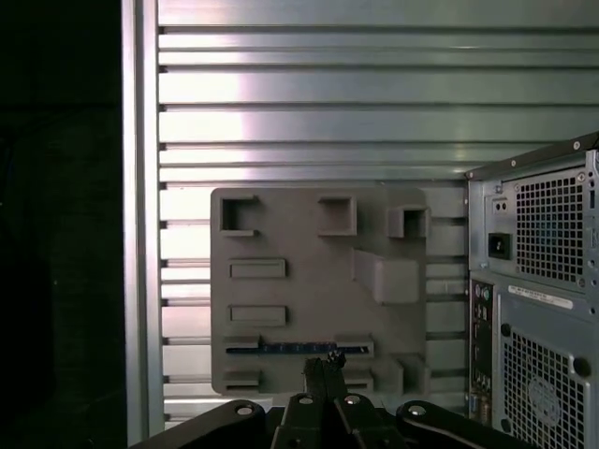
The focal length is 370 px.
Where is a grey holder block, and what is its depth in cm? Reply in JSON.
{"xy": [389, 280], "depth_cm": 23.7}
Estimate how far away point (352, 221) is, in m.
0.336
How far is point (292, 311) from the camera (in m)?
0.373
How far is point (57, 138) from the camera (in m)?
1.169
